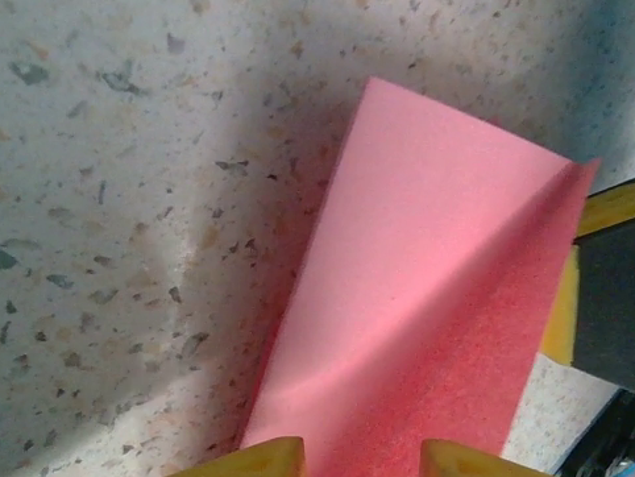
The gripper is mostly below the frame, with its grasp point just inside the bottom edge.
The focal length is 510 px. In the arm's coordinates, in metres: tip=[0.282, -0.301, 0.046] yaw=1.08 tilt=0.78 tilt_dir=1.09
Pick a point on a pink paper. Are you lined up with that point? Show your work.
Pink paper: at (420, 306)
Spot straight below the gripper: (266, 392)
Gap right in the image ≈ 0.039 m
Gap up in the image ≈ 0.010 m
Image right, in the arm's axes = (cos(yaw), sin(yaw)) = (cos(1.08), sin(1.08)) = (0.471, 0.882)
Image up, in the arm's axes = (-sin(yaw), cos(yaw)) = (-0.882, 0.471)
Move = gap right × image right + gap up × image up = 0.039 × (0.471, 0.882) + 0.010 × (-0.882, 0.471) = (0.010, 0.039) m
Target = tip + move = (0.282, -0.301) + (0.010, 0.039) = (0.292, -0.262) m
Distance to move = √(0.010² + 0.039²) = 0.040 m
Lined up (within 0.02 m)? 0.040 ≥ 0.02, so no
